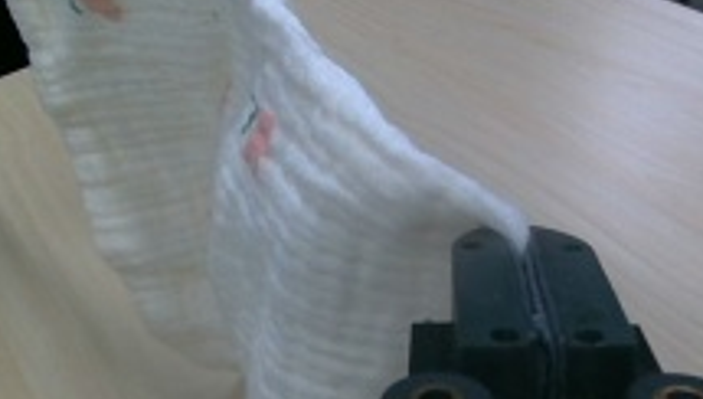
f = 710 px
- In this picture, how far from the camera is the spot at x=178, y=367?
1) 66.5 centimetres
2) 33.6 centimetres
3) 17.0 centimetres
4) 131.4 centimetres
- 2
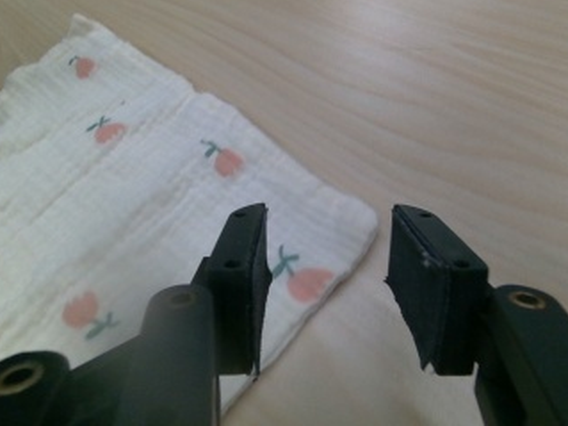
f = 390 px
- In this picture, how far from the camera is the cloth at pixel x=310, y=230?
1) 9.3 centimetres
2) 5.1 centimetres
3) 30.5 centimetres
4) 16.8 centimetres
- 4
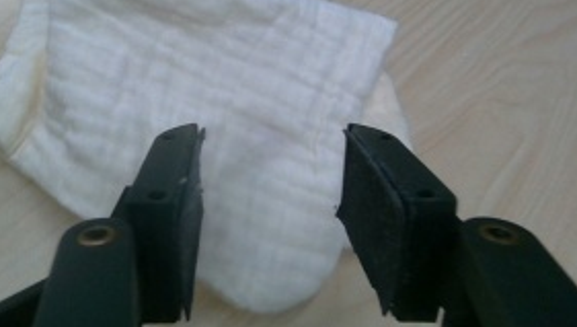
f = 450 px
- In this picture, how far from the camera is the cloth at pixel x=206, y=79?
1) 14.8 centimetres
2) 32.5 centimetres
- 1
